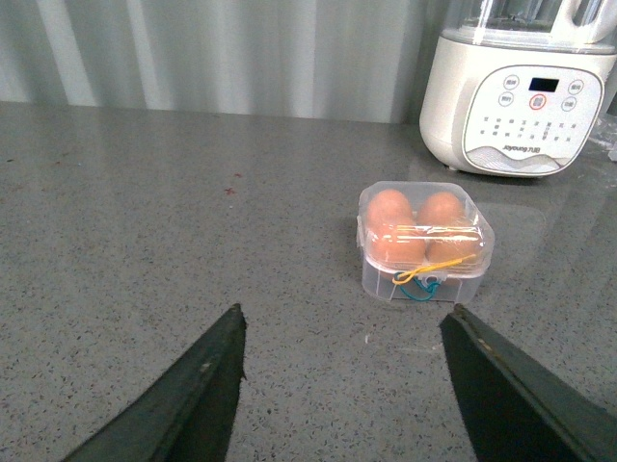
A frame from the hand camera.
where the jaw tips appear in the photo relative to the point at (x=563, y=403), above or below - above
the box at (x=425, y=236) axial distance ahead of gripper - 174 mm
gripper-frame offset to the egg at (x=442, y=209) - right 107 mm; down 76 mm; forward 221 mm
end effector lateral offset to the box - right 80 mm
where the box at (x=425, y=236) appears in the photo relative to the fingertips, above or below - above
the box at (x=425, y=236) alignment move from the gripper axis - right 80 mm; down 76 mm
